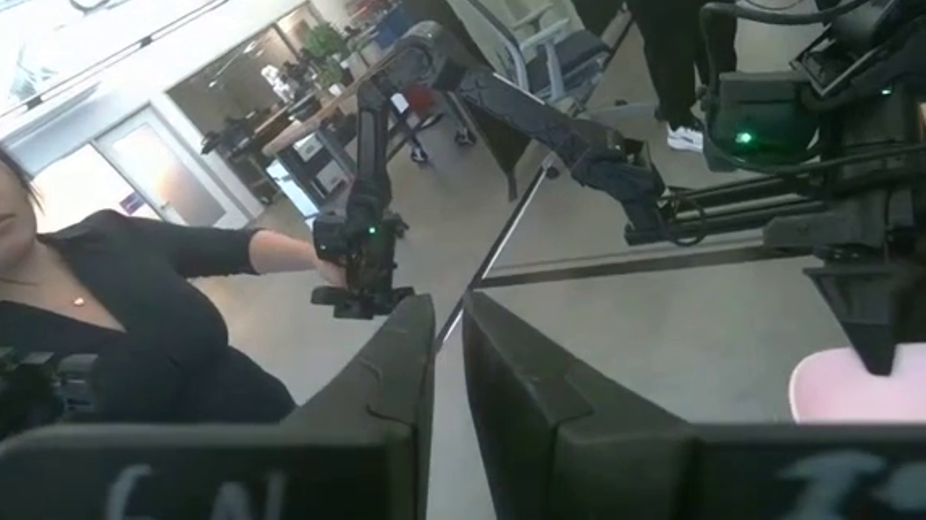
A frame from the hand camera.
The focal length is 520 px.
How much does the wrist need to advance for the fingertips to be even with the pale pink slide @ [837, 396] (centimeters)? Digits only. 21
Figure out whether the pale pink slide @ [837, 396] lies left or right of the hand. right
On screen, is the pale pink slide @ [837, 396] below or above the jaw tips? below
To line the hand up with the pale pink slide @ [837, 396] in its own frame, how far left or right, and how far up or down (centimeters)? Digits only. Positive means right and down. [30, 19]
